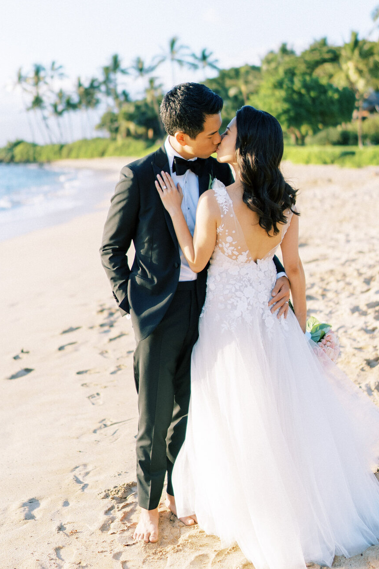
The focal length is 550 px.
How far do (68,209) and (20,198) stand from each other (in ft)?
22.1

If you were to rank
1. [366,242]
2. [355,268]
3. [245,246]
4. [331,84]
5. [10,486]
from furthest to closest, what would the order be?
[331,84], [366,242], [355,268], [10,486], [245,246]

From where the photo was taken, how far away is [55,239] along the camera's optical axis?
38.8 ft

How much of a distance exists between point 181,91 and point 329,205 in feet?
38.3

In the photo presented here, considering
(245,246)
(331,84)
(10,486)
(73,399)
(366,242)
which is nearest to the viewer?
(245,246)

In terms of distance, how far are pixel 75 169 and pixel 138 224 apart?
178ft

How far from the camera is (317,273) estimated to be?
6.77m

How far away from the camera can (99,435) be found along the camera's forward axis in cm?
354

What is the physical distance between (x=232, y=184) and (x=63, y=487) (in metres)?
1.86

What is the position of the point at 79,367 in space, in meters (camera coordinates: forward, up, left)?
(4.60, -0.68, 0.91)

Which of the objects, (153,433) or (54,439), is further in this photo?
(54,439)

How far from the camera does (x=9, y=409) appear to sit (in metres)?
3.99

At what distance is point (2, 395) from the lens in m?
4.23

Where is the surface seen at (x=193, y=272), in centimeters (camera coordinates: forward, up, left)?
(250, 6, -2)

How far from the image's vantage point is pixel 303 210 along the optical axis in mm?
13035

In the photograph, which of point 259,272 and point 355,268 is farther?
point 355,268

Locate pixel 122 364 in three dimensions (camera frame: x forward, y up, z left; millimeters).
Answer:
(4600, -662, 555)

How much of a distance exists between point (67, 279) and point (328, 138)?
3321 centimetres

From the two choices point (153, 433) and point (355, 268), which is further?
point (355, 268)

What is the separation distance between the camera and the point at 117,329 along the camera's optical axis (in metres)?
5.48

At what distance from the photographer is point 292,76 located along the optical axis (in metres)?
41.3

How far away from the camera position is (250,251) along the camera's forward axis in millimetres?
2411

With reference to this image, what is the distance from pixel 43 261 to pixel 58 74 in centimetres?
6505
